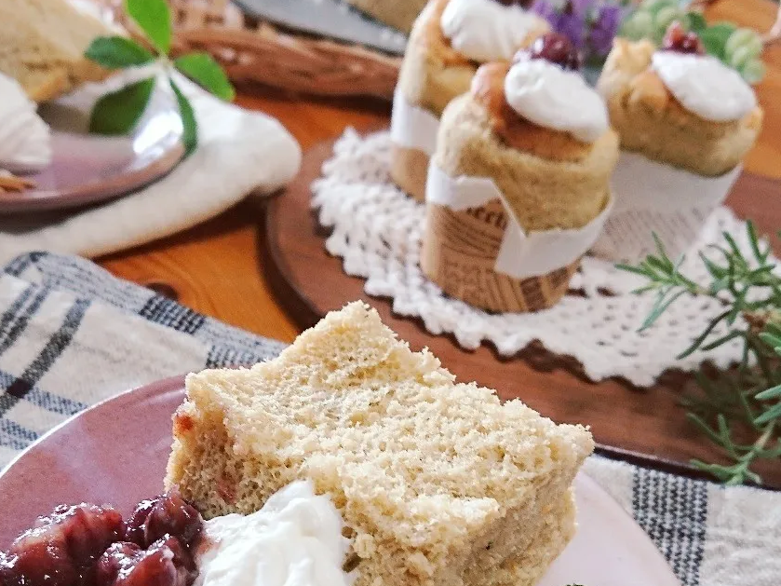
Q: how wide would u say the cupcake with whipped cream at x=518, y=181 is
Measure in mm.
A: 63 mm.
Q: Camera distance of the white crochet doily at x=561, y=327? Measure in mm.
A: 494 mm.
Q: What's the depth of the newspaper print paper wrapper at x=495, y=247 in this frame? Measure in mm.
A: 482 mm.
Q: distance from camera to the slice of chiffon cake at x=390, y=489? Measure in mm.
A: 340 mm.
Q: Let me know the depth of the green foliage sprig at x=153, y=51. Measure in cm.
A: 55.1 cm.
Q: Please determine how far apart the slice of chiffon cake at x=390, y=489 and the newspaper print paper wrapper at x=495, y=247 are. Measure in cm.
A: 16.4 cm.
